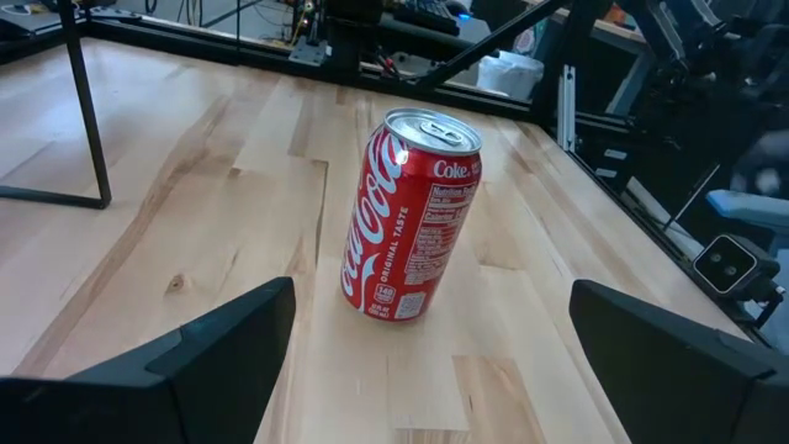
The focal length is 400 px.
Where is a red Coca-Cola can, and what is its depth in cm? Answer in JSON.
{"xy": [421, 174], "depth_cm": 19.9}
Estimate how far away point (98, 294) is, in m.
0.239
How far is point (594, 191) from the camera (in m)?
0.534
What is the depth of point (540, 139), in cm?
66.1
